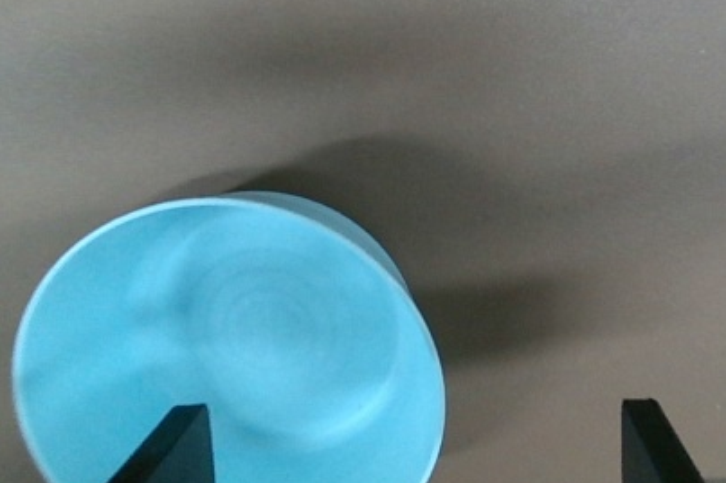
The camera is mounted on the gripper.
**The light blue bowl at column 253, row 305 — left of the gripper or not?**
yes

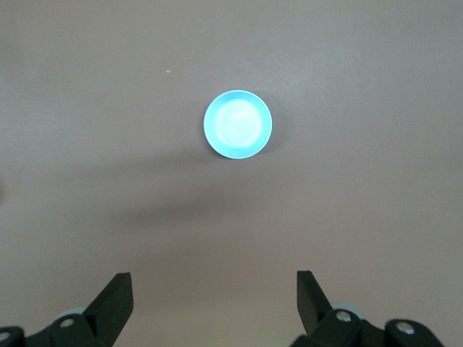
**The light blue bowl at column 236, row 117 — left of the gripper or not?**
no

